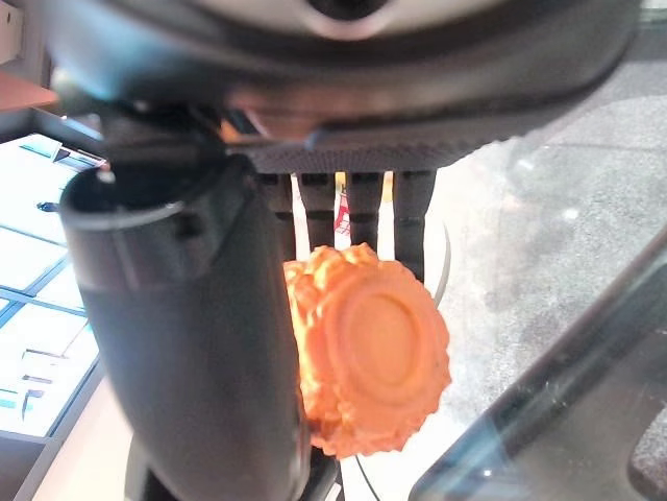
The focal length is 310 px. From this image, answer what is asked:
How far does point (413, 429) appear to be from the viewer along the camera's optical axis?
0.346ft

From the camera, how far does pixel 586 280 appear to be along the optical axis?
1.575 feet

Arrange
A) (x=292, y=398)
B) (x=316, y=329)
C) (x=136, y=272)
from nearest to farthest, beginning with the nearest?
(x=136, y=272) < (x=292, y=398) < (x=316, y=329)

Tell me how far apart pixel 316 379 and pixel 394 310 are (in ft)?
0.117

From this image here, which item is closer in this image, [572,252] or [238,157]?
[238,157]

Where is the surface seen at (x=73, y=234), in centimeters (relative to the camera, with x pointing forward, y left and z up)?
(4.0, 3.3, 0.3)

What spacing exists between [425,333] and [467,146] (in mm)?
70

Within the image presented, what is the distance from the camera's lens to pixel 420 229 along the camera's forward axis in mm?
137

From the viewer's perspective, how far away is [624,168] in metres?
0.473

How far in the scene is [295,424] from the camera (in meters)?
0.067

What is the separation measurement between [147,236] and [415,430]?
104 mm

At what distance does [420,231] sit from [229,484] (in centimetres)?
11.3

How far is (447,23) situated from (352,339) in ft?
0.268

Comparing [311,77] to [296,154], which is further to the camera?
[296,154]

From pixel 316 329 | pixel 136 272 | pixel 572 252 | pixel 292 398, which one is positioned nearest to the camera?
pixel 136 272

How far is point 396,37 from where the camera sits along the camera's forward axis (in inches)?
1.54

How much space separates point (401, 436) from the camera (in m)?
0.104

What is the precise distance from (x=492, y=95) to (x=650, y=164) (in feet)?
1.991

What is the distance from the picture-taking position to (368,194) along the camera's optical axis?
0.433 ft

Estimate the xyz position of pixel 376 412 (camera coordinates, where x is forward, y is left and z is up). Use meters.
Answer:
(0.098, -0.014, -0.048)

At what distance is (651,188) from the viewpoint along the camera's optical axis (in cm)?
43.9

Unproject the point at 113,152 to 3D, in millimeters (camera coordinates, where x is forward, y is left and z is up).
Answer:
(45, 31, 15)
